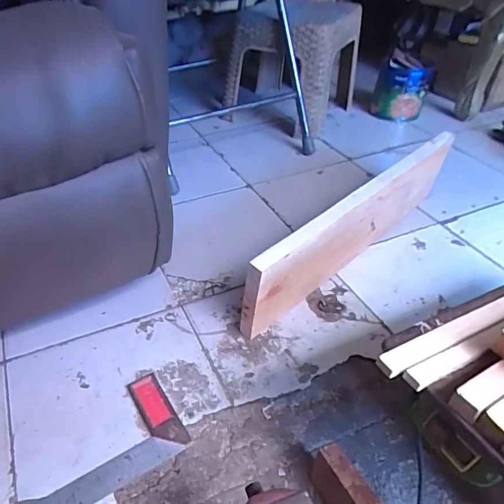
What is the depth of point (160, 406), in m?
0.576
